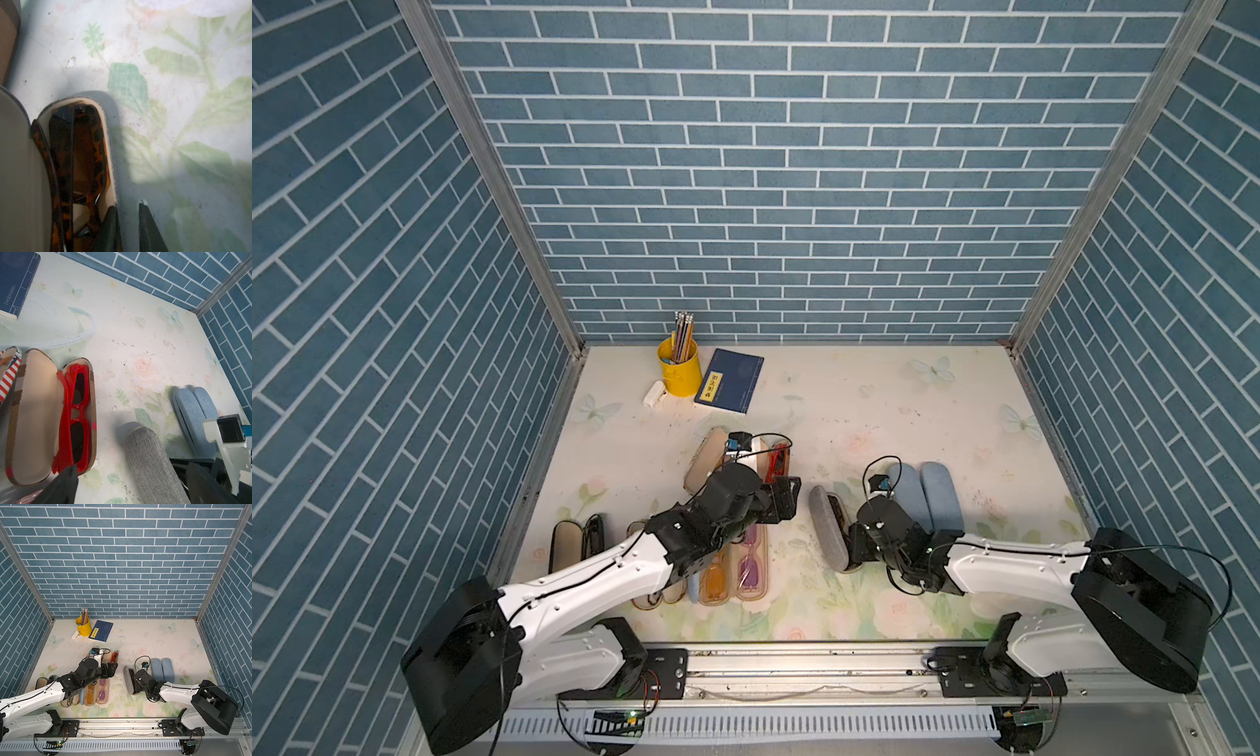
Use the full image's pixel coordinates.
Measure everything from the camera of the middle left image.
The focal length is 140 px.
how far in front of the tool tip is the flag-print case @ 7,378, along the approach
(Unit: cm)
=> Around 8.5 centimetres forward.
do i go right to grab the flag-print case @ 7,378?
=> no
